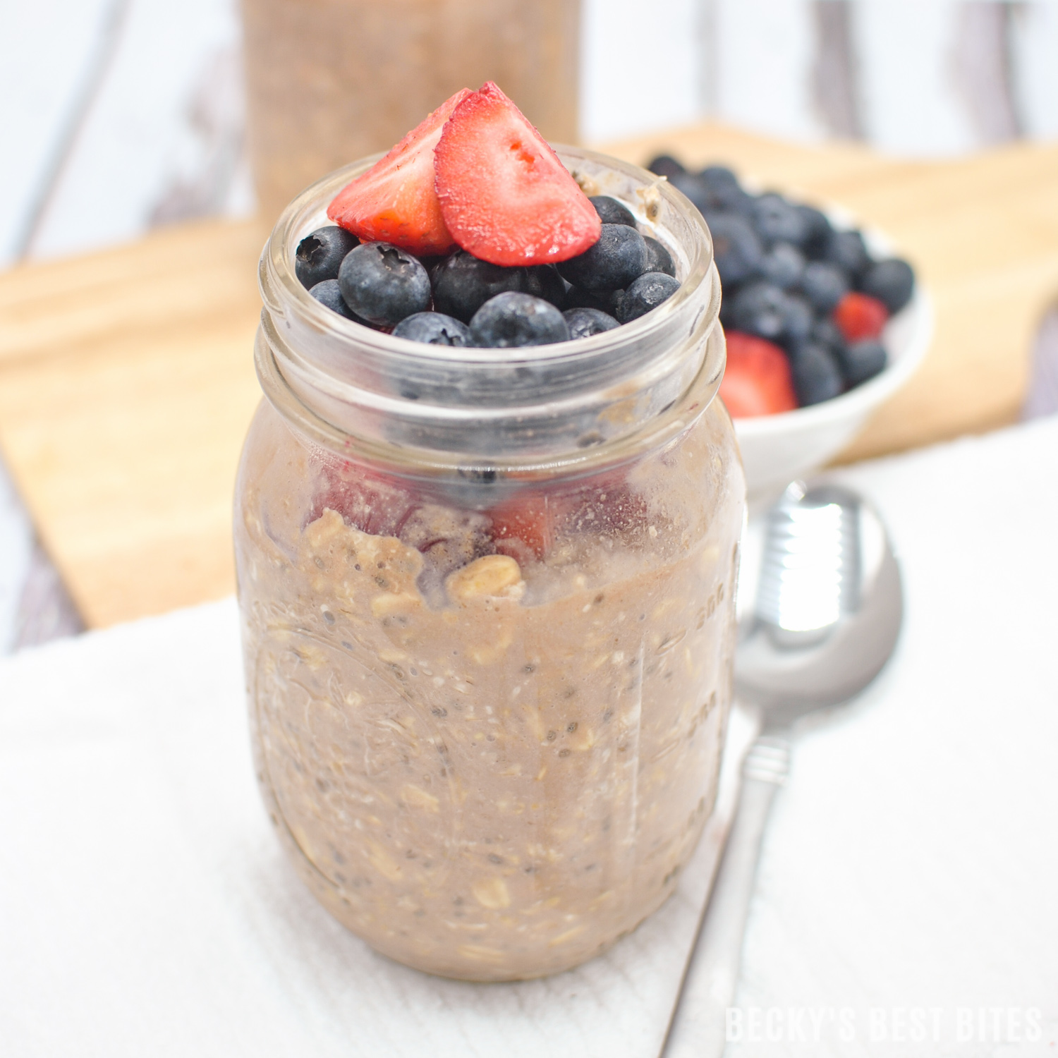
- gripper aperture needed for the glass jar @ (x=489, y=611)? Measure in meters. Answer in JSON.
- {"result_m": 0.078}
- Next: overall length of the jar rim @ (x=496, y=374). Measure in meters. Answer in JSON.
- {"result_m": 0.066}
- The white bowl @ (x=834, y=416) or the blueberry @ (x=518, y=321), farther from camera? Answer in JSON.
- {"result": "white bowl"}
